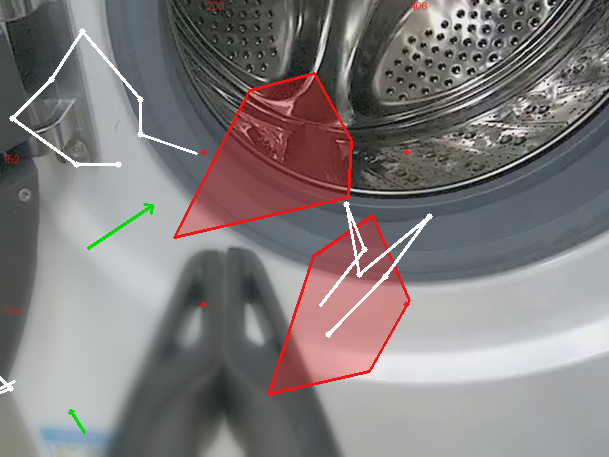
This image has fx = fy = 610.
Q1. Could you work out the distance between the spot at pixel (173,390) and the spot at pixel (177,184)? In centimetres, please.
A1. 30.9cm

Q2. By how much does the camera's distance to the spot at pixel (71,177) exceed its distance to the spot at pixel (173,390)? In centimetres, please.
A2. 29.2cm

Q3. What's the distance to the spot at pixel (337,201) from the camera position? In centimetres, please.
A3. 46.0cm

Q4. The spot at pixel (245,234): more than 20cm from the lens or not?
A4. yes

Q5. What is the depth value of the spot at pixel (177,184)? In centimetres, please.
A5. 37.3cm

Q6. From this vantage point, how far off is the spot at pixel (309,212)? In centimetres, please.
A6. 42.5cm

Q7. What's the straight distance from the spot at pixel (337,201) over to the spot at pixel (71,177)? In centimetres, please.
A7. 19.6cm

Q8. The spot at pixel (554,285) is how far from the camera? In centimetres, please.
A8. 41.2cm

